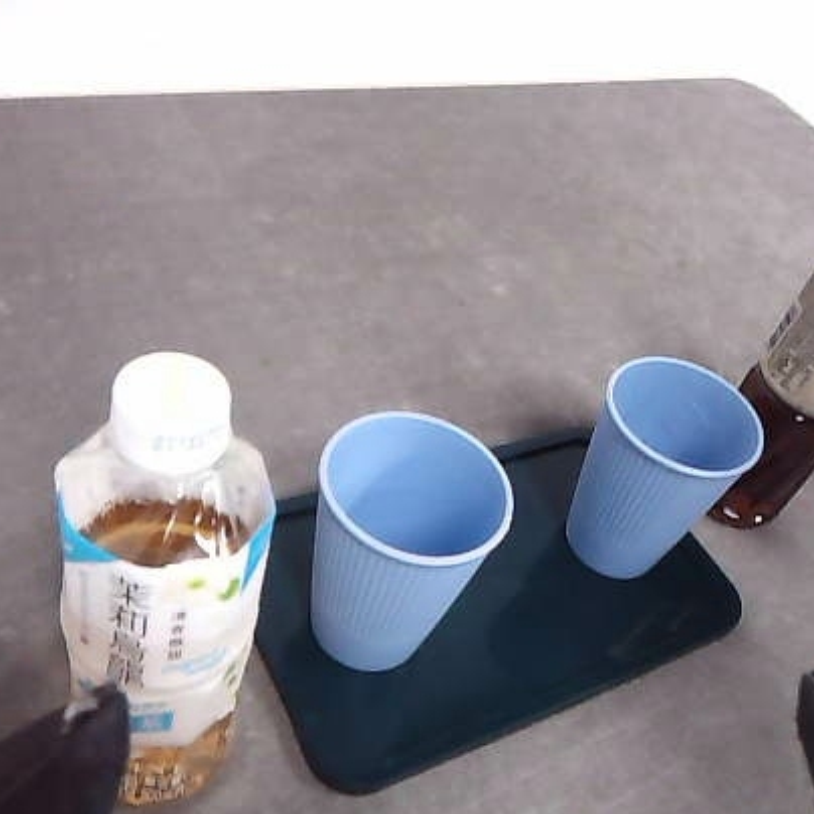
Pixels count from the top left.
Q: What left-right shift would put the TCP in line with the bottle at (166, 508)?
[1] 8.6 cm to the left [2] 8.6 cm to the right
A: [1] 8.6 cm to the left
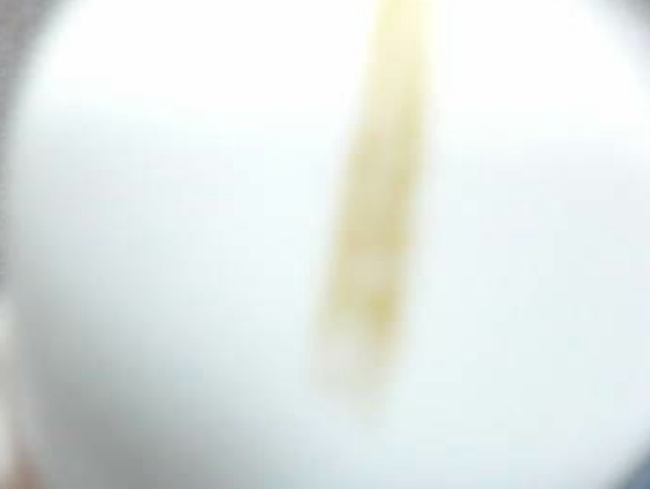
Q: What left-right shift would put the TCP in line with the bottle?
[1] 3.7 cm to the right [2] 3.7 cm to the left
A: [1] 3.7 cm to the right
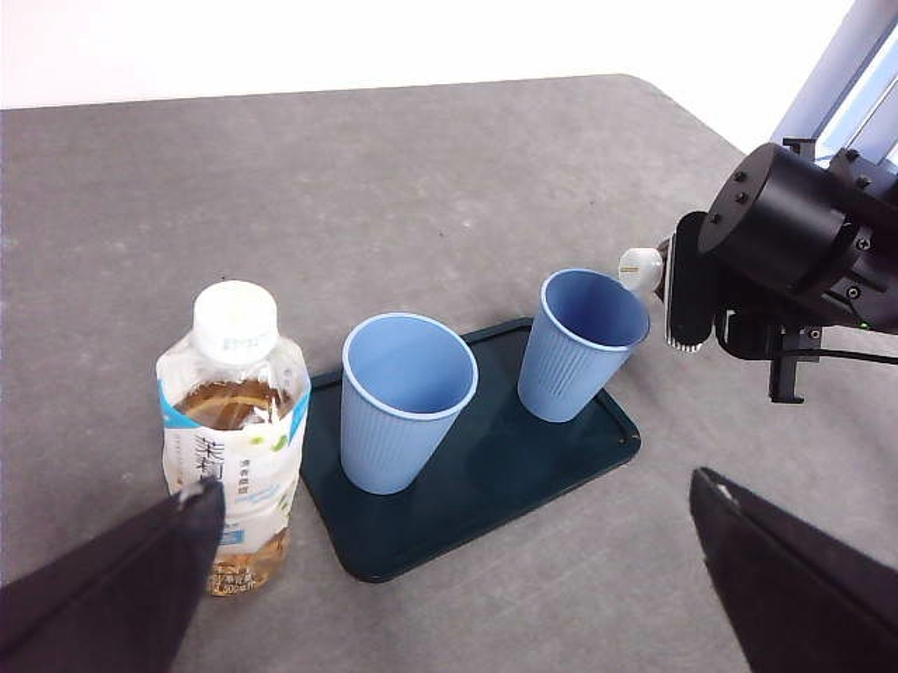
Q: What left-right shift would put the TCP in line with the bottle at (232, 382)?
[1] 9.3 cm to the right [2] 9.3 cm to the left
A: [2] 9.3 cm to the left
